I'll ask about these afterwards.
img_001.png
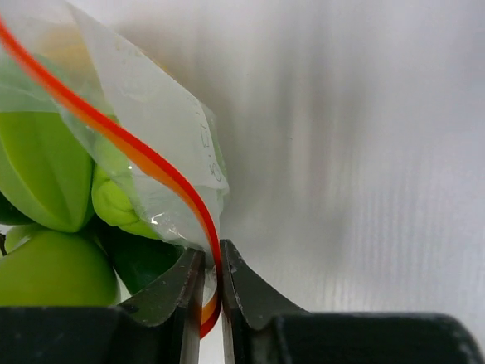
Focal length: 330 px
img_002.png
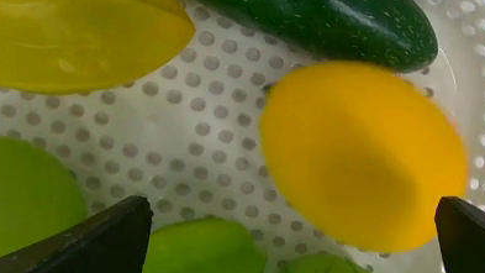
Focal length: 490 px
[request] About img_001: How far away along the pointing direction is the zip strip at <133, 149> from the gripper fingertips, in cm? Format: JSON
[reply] {"estimate_cm": 2.3}
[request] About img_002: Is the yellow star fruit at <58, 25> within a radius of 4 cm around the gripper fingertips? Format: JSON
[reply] {"estimate": false}
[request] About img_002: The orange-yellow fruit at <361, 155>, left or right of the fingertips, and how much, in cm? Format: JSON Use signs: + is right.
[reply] {"right_cm": 2.5}
